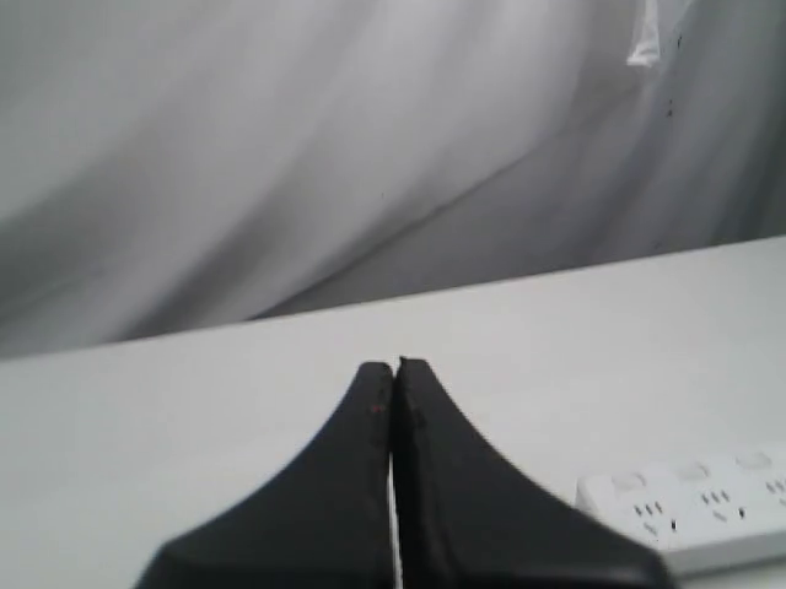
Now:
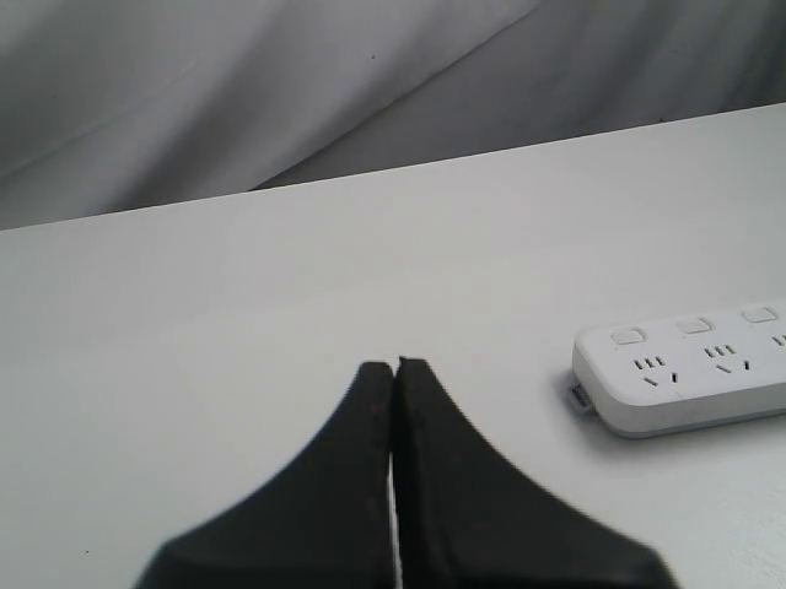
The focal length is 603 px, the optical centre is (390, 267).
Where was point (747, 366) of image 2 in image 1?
[742, 513]
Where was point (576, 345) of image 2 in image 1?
[579, 489]
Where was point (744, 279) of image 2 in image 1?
[738, 419]
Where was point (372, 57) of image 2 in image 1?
[382, 193]
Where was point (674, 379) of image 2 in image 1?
[673, 526]
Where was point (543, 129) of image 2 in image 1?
[542, 256]
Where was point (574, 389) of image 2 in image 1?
hidden
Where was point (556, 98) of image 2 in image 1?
[554, 229]
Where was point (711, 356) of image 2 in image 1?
[708, 503]
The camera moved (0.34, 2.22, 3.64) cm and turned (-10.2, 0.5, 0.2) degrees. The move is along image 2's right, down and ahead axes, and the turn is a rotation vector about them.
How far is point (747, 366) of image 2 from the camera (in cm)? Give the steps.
In image 1: (742, 513)
Lens distortion: small
Without the rotation = (742, 513) rotated by (10.2, -0.5, -0.2) degrees = (717, 393)
Parallax in x = 717 − 747 = -30 px
Pixels from centre = 717 − 390 = 327 px
Depth = (focal length × move right − pixels from centre × move ahead) / parallax = (603 × 0.34 − 327 × 3.64) / (-30) = (205.02 − 1190.28) / (-30) = -985.26 / (-30) = 32.8 cm
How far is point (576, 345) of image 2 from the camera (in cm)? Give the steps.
In image 1: (579, 489)
Lens distortion: small
Without the rotation = (579, 489) rotated by (10.2, -0.5, -0.2) degrees = (565, 372)
Parallax in y = 372 − 345 = 27 px
Pixels from centre = 372 − 267 = 105 px
Depth = (focal length × move down − pixels from centre × move ahead) / parallax = (603 × 2.22 − 105 × 3.64) / 27 = (1338.66 − 382.2) / 27 = 956.46 / 27 = 35.4 cm
